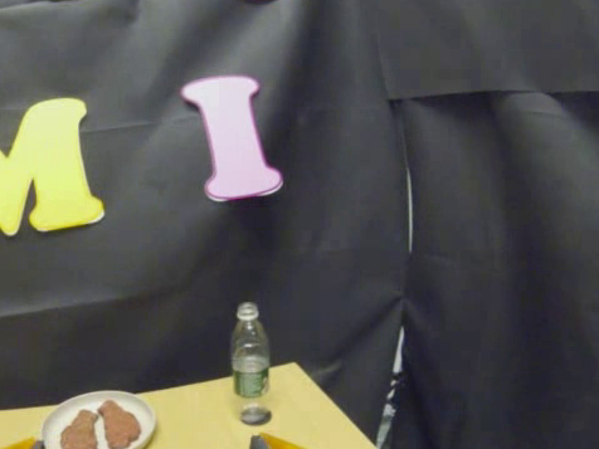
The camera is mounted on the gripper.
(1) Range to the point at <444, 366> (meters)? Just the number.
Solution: 0.944
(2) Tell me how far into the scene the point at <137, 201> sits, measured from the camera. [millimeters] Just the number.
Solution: 757
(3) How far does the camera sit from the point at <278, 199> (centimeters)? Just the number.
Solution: 90.3
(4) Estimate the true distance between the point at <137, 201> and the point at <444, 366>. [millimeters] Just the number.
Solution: 859
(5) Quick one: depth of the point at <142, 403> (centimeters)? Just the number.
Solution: 58.6
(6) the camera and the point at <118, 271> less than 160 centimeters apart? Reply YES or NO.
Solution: YES.
